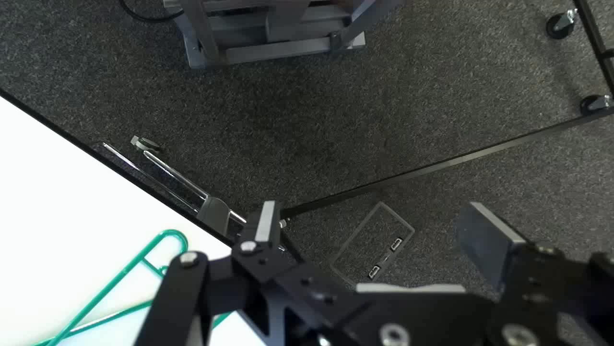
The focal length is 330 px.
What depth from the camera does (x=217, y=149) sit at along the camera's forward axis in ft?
3.938

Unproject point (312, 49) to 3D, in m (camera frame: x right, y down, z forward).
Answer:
(0.034, -0.422, 1.124)

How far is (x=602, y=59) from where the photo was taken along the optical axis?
1.277m

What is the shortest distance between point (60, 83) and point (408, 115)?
4.103 feet

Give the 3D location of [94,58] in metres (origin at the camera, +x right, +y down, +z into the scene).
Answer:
(-0.695, -0.381, 1.098)

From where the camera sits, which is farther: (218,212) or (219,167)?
(219,167)

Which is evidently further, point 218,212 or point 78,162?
point 218,212

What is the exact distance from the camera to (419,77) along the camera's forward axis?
1.297 m

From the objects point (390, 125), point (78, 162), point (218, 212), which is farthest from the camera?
point (390, 125)

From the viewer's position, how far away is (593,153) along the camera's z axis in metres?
1.488

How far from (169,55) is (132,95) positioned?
18.7 cm

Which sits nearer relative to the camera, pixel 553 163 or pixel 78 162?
pixel 78 162

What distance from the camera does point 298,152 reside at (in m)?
1.251

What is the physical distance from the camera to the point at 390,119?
129.9cm

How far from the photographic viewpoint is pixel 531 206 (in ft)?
4.817

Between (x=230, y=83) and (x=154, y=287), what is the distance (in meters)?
0.849

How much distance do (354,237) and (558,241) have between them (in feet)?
3.232

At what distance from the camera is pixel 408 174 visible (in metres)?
1.190

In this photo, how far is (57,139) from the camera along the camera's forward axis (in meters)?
0.436

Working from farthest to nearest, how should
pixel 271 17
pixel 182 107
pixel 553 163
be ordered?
pixel 553 163
pixel 182 107
pixel 271 17

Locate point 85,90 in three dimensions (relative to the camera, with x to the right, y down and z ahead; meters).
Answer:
(-0.731, -0.277, 1.110)

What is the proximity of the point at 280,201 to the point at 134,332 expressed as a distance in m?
0.806

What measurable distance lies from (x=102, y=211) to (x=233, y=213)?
0.763m
